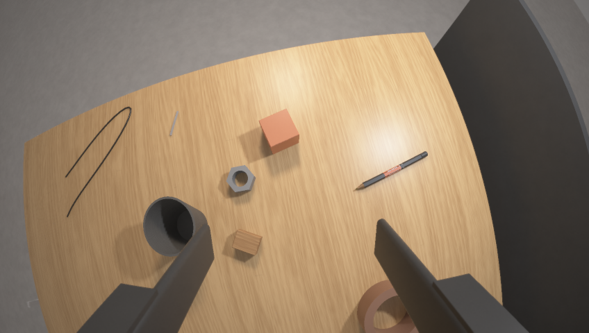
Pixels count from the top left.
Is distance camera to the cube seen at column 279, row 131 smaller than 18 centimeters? No.
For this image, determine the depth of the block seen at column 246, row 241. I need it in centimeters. Along the camera's viewing axis, the block seen at column 246, row 241 is 38.2 centimeters out.
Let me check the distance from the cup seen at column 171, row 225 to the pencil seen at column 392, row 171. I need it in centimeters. The 3D distance between the cup seen at column 171, row 225 and the pencil seen at column 392, row 171 comes to 36.7 centimeters.
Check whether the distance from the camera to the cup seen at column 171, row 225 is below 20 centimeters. No.
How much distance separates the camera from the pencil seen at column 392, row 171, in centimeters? The pencil seen at column 392, row 171 sits 41.7 centimeters from the camera.
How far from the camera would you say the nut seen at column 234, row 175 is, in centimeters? The nut seen at column 234, row 175 appears at a camera distance of 41.1 centimeters.
